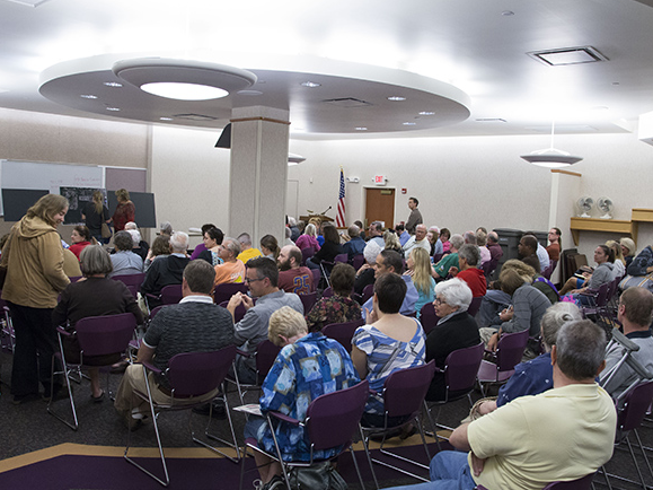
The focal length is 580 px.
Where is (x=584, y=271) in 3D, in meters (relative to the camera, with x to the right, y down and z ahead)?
(4.16, 0.43, 9.33)

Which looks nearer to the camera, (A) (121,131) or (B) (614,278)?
(B) (614,278)

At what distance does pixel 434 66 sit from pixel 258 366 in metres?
5.22

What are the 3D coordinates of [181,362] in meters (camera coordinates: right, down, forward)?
(-0.86, 0.70, 3.44)

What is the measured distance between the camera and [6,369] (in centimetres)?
563

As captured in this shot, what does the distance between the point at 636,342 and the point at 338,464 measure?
2110 millimetres

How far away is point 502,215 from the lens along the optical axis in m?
15.3

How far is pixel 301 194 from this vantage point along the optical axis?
19.0m

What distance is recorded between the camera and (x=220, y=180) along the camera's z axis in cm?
1698

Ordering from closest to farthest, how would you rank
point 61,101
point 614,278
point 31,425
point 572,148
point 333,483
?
point 333,483, point 31,425, point 614,278, point 61,101, point 572,148

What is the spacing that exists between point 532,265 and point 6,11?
6.06 meters

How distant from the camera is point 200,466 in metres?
3.85

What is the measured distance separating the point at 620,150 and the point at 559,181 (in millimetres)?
1729

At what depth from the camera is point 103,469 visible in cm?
373

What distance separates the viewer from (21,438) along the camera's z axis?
162 inches

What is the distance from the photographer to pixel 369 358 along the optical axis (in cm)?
366

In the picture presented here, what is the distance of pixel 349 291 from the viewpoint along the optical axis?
4.74 metres

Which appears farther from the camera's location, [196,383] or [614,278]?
[614,278]

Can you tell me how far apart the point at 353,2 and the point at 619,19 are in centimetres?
232

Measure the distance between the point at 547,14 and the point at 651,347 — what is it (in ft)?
9.73

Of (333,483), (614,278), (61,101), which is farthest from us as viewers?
(61,101)

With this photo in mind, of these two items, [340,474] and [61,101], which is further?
[61,101]

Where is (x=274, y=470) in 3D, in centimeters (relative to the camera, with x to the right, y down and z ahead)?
(-30, 130, 334)
